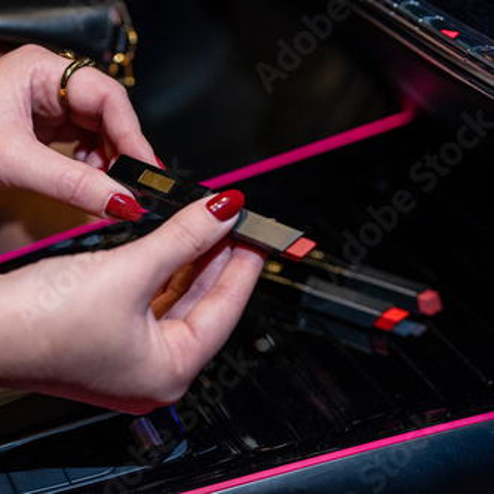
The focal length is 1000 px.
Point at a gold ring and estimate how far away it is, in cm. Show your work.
Pixel: (70, 71)
Endpoints: (60, 101), (77, 55)
Apparent span = sqrt((77 - 60)^2 + (101 - 55)^2) = 49 px
Real span: about 2.4 cm
Distance from the camera = focal length * real span / apparent span = 1000 * 2.4 / 49 = 49.0 cm
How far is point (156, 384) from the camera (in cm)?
39.0
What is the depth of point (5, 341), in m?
0.369
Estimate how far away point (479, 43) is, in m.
0.455
